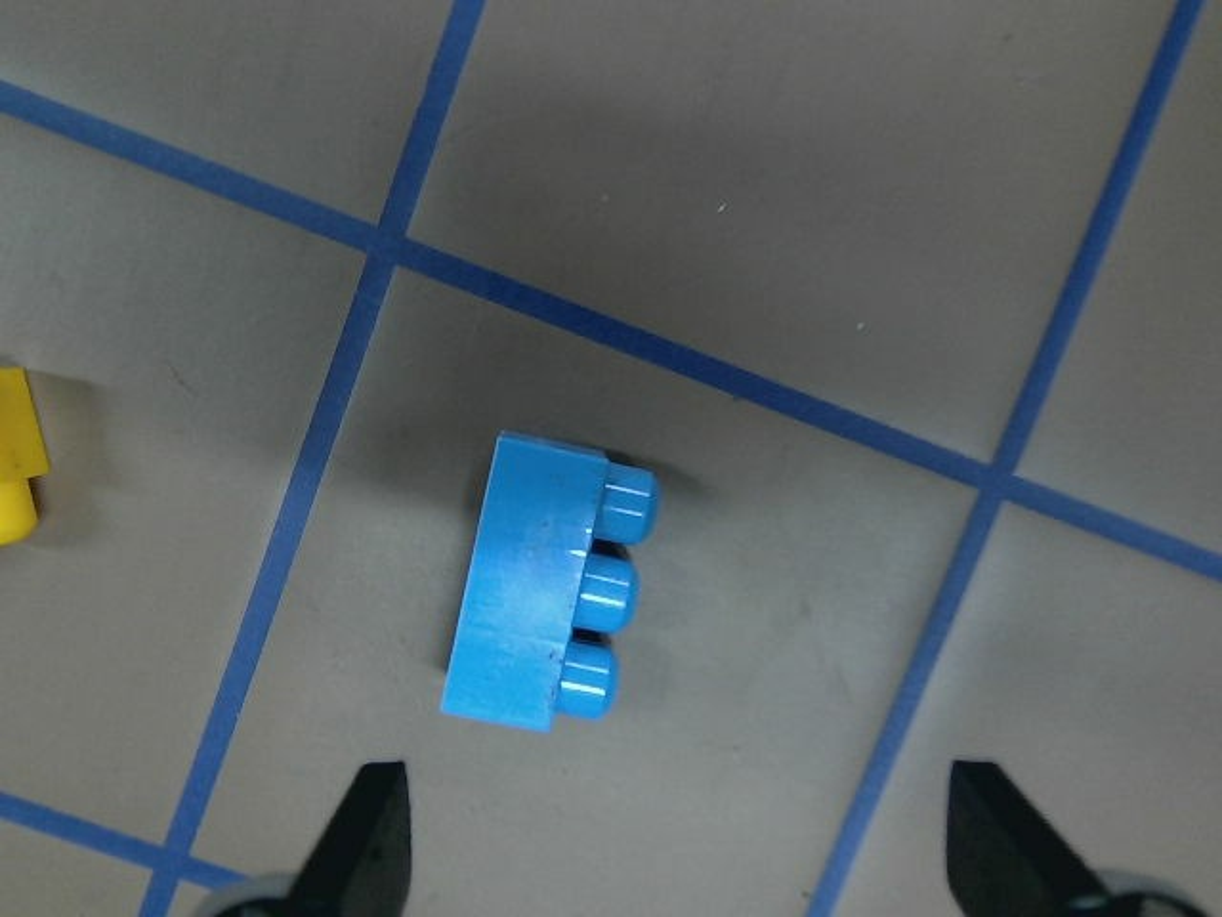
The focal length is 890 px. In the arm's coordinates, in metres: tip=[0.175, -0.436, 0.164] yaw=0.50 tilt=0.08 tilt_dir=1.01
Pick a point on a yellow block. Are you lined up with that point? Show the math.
Yellow block: pixel (23, 453)
Going straight down, the gripper lands at: (627, 602)
Offset right in the image ≈ -0.199 m
Offset up in the image ≈ 0.055 m
Image right, in the arm's axes = (cos(yaw), sin(yaw)) = (cos(0.50), sin(0.50)) = (0.878, 0.479)
Image up, in the arm's axes = (-sin(yaw), cos(yaw)) = (-0.479, 0.878)
Move = offset right × image right + offset up × image up = -0.199 × (0.878, 0.479) + 0.055 × (-0.479, 0.878) = (-0.201, -0.047) m
Goal = tip + move = (0.175, -0.436) + (-0.201, -0.047) = (-0.026, -0.483) m
Length of the move = √((-0.201)² + (-0.047)²) = 0.206 m
Lined up (within 0.02 m)? 0.206 ≥ 0.02, so no
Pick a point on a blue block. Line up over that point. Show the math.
Blue block: pixel (554, 497)
Going straight down, the gripper lands at: (627, 602)
Offset right in the image ≈ -0.023 m
Offset up in the image ≈ 0.037 m
Image right, in the arm's axes = (cos(yaw), sin(yaw)) = (cos(0.50), sin(0.50)) = (0.878, 0.479)
Image up, in the arm's axes = (-sin(yaw), cos(yaw)) = (-0.479, 0.878)
Move = offset right × image right + offset up × image up = -0.023 × (0.878, 0.479) + 0.037 × (-0.479, 0.878) = (-0.038, 0.021) m
Goal = tip + move = (0.175, -0.436) + (-0.038, 0.021) = (0.137, -0.415) m
Length of the move = √((-0.038)² + 0.021²) = 0.043 m
Lined up to begin with (within 0.02 m)? 0.043 ≥ 0.02, so no
